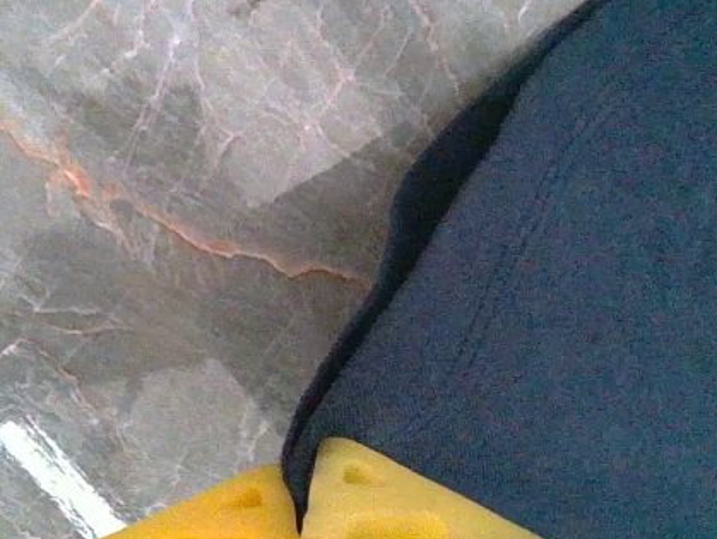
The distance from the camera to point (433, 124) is 6.5 inches.
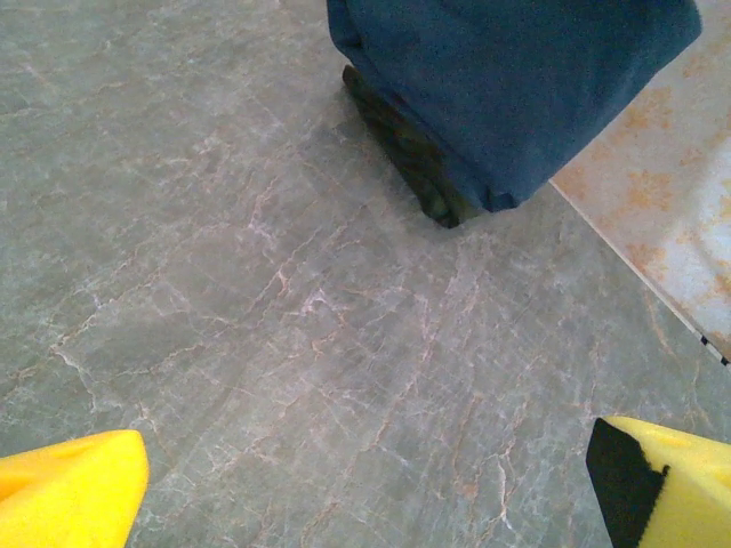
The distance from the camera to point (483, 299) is 15.2 inches.
